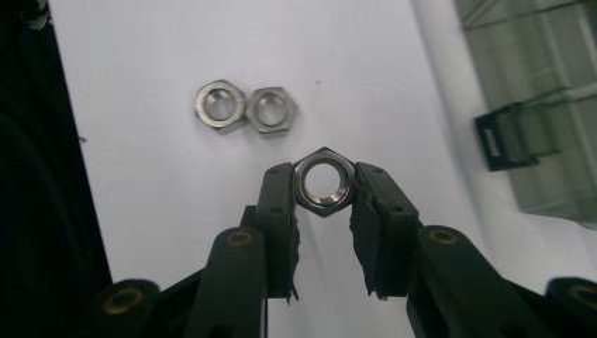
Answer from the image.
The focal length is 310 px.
To grasp the small nut at (x=275, y=95), the gripper must open about 2.2 centimeters.
Comparing the hex nut at (x=324, y=206) with the small nut at (x=275, y=95), the object at greater depth is the small nut.
